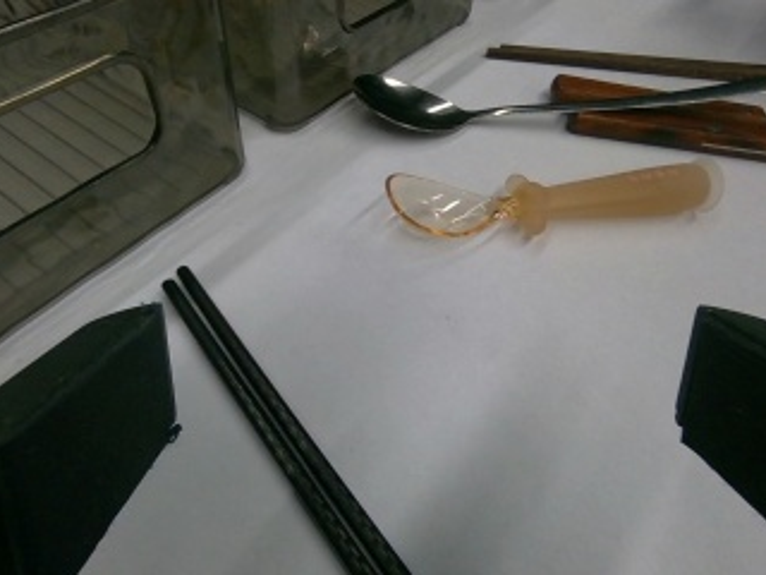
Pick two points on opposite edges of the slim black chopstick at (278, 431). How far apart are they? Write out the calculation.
Actual size ≈ 1.1 cm
Edges: (263, 443), (296, 419)
Size in pixels = √((296 - 263)² + (443 - 419)²) = 41 px
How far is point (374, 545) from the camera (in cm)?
12.6
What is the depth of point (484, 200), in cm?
19.0
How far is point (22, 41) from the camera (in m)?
0.12
